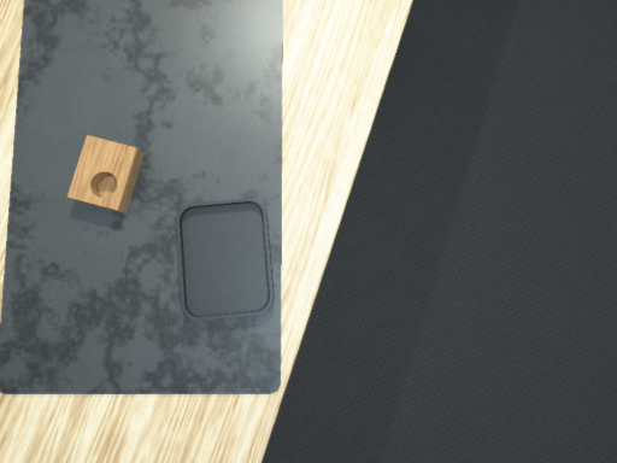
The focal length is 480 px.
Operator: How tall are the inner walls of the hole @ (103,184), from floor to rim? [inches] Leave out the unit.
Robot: 1
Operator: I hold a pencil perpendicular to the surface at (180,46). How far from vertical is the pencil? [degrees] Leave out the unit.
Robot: 0
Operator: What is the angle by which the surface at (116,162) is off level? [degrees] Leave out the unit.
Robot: 0
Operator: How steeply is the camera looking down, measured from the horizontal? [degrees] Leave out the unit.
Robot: 83
